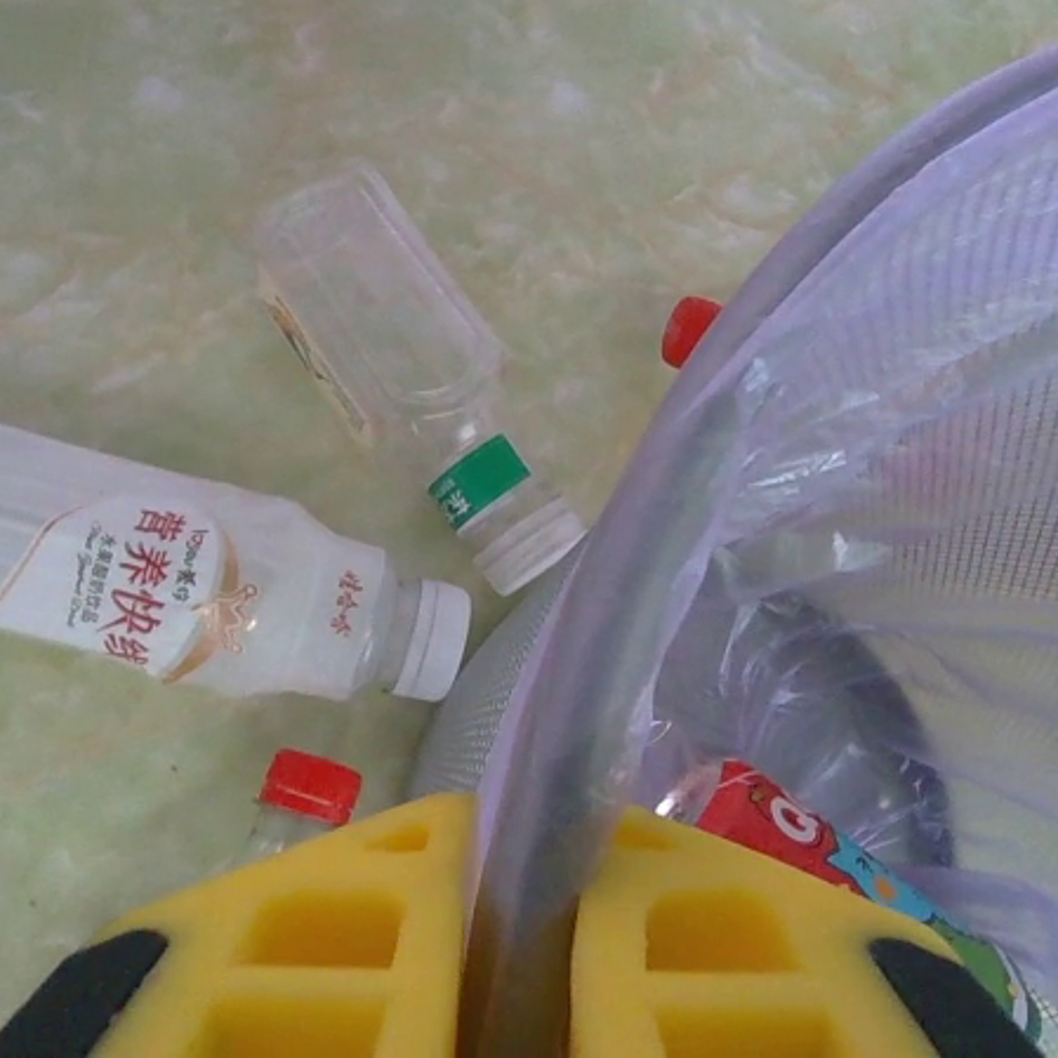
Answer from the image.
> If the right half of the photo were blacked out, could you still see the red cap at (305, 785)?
yes
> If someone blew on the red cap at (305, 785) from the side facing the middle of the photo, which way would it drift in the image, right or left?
left
